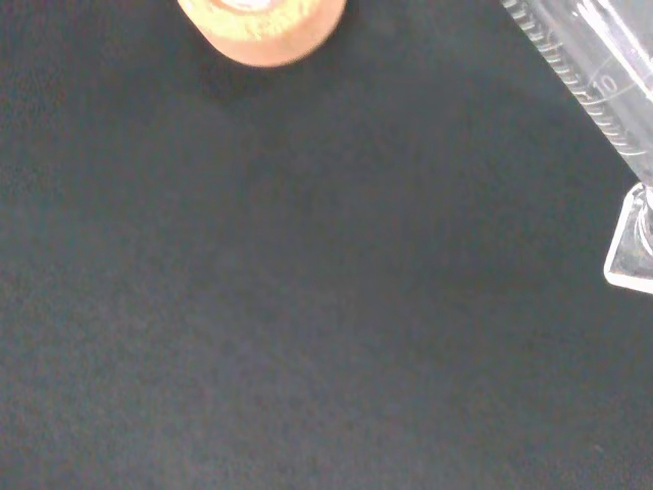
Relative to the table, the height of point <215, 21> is 33 millimetres.
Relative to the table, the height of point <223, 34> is 31 millimetres.
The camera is 289 millimetres above the table.
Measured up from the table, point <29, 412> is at 0 millimetres.
